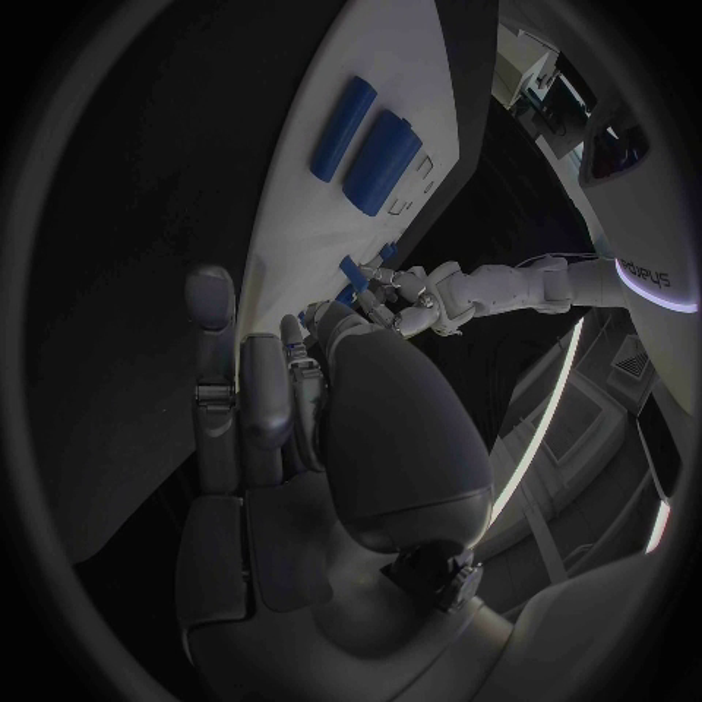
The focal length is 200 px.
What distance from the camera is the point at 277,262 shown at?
130 millimetres

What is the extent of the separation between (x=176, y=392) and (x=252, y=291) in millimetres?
101

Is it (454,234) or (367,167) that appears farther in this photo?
(454,234)

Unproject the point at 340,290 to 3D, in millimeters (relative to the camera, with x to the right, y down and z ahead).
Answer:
(-10, -82, 335)

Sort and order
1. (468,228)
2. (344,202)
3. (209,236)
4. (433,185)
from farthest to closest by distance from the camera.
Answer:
1. (468,228)
2. (433,185)
3. (344,202)
4. (209,236)

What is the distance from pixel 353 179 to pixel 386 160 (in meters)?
0.025

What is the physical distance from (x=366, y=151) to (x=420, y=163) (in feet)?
0.302

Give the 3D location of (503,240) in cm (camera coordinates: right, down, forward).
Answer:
(74.6, -41.3, 70.0)

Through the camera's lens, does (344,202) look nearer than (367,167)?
No

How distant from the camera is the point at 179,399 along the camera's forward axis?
0.143m

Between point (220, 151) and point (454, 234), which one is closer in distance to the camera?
point (220, 151)

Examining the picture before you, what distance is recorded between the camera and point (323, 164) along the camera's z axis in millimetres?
82

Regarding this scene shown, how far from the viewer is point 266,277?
0.132 meters

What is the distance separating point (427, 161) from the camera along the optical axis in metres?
0.157

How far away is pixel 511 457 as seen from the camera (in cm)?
277.1

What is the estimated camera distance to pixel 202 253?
0.260ft

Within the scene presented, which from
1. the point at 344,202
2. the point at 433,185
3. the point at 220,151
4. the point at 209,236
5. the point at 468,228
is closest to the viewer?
the point at 220,151

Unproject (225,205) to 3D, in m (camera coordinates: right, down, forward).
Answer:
(-0.055, -0.054, 0.072)

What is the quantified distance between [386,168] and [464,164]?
450 mm

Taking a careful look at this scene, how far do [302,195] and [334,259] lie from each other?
10.0cm

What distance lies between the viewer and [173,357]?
10.6 centimetres

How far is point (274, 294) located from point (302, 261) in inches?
1.26

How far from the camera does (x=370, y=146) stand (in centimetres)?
9.8
